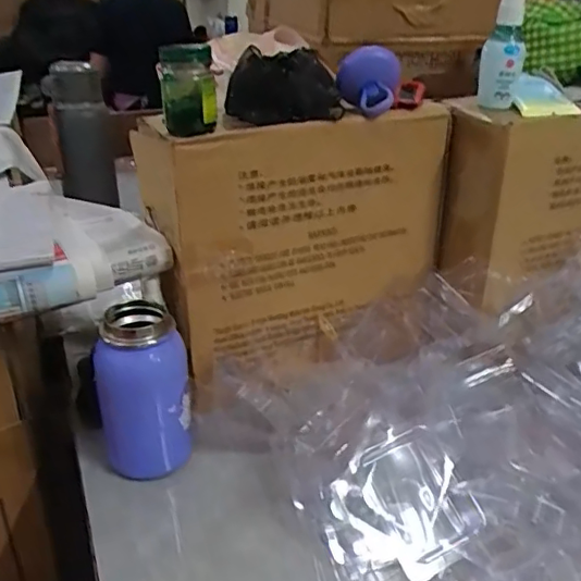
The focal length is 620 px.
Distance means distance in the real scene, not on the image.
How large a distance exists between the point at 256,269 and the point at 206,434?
160mm

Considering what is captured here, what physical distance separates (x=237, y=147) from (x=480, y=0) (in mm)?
474

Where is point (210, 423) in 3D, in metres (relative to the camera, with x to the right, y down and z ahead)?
(-0.075, 0.124, 0.580)

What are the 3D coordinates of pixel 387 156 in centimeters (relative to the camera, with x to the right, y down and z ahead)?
(9.4, -12.9, 59.9)

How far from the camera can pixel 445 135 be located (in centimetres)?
61.3

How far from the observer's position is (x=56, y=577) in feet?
2.410

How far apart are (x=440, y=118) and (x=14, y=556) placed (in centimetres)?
65.1

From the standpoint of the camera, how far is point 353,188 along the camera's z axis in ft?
1.958

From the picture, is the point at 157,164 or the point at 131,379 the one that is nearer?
the point at 131,379

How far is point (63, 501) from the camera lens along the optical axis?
3.130ft

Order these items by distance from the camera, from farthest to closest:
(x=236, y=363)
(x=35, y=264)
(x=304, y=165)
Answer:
(x=236, y=363), (x=304, y=165), (x=35, y=264)

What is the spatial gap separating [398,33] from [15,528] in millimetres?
738

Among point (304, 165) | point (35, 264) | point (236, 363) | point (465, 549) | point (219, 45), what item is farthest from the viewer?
point (219, 45)

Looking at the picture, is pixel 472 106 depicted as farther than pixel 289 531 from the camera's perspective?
Yes

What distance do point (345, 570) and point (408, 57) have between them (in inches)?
24.67

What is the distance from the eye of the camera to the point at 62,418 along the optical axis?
121.0 centimetres

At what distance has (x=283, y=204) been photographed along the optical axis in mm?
565

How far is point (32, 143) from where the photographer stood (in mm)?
1388

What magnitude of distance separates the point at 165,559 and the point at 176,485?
0.083 meters

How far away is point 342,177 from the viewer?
585mm

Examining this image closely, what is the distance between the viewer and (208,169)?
52.2cm

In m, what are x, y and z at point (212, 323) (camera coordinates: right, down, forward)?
(-0.074, 0.032, 0.592)

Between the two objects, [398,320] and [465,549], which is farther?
[398,320]
